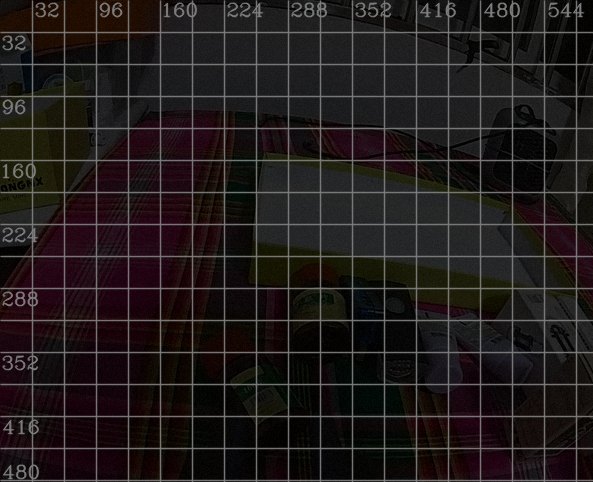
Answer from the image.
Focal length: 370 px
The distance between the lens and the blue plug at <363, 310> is 188 mm.
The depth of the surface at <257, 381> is 148 mm.
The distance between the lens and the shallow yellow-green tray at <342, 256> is 230 mm.
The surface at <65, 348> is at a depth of 176 mm.
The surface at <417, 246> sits 312 mm from the camera.
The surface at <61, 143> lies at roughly 300 mm from the camera.
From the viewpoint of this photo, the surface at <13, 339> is 172 mm away.
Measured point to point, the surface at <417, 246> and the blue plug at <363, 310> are 146 mm apart.
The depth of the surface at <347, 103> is 749 mm.
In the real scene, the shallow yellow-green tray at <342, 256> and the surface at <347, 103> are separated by 610 mm, point to point.
